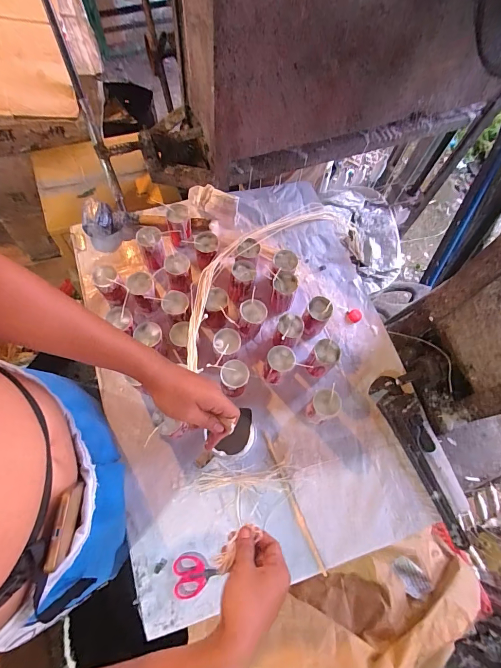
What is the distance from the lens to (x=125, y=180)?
0.919 m

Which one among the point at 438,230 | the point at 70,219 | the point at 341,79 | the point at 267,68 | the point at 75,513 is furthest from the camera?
the point at 438,230

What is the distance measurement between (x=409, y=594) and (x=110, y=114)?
1741mm

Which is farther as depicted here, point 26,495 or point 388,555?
point 388,555

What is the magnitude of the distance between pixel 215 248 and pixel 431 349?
0.505m

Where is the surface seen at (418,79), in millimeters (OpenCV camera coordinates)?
(398, -603, 843)

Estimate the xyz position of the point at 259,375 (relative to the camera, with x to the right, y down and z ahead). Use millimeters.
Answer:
(18, 85, 728)

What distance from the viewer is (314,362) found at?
0.669 meters

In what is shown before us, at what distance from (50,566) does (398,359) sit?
0.675 m

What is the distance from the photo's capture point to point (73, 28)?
30.92 inches

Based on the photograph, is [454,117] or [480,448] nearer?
[454,117]

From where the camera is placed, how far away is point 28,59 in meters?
0.727

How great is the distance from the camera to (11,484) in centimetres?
31.5

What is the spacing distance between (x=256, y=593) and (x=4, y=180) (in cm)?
109.6

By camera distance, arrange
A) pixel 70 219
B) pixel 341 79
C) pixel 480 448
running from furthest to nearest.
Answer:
1. pixel 480 448
2. pixel 70 219
3. pixel 341 79

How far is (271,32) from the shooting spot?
59.6 centimetres

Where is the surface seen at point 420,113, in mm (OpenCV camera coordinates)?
(442, -575, 927)

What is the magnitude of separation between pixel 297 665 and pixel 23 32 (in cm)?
130.2

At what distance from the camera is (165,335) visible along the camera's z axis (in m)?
0.696

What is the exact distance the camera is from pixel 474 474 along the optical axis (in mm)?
1304

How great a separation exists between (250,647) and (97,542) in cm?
25.2

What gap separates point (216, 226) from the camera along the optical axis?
2.593 ft

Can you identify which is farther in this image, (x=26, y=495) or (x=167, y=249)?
(x=167, y=249)
